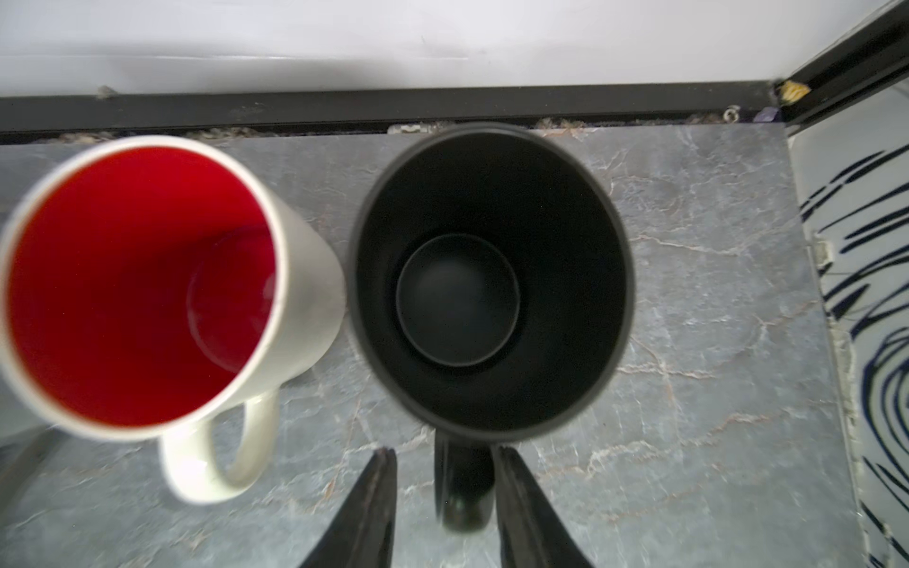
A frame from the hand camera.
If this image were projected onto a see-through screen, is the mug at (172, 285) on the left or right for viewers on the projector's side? left
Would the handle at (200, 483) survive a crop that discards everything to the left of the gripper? no
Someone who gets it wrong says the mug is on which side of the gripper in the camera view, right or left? right
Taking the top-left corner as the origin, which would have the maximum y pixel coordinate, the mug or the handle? the handle
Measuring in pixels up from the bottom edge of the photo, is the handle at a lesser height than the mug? yes
